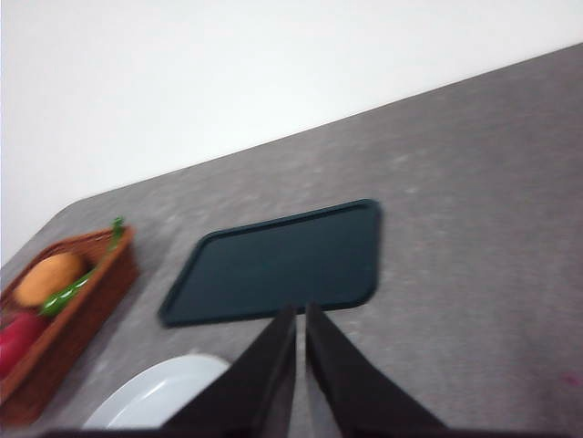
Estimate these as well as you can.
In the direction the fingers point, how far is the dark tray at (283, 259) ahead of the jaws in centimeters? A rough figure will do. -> Approx. 32 centimeters.
